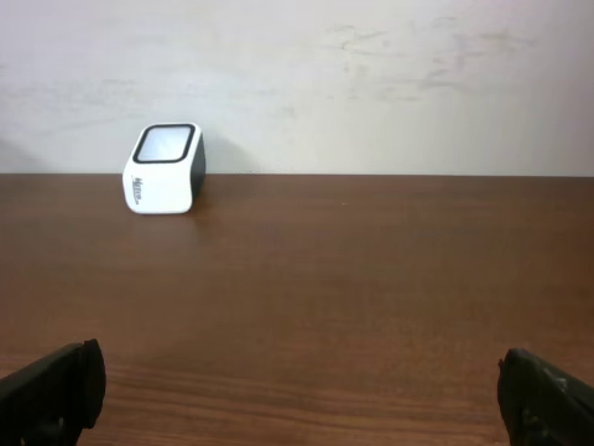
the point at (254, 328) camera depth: 14 inches.
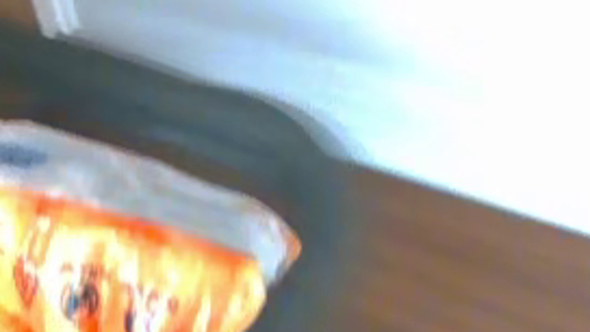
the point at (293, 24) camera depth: 24 inches.
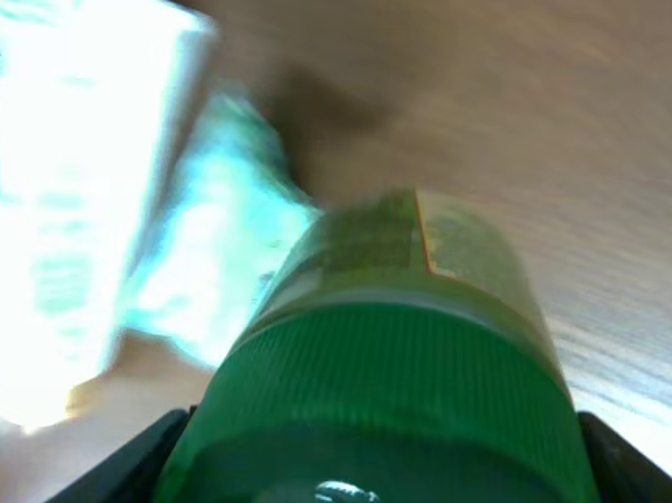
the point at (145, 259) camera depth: 10 inches.
